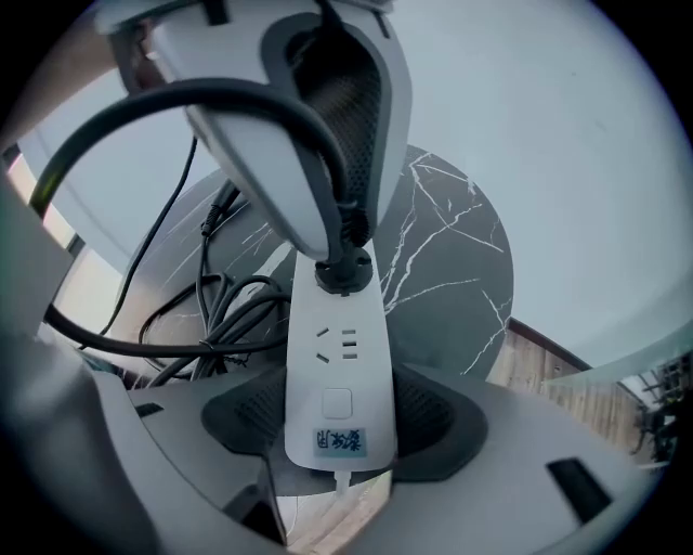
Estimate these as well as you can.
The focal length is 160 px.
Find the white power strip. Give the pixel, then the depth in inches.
(338, 359), 3 inches
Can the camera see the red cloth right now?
no
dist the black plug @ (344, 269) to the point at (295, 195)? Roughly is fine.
2 inches
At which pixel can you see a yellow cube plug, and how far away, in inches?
I can't see the yellow cube plug here.
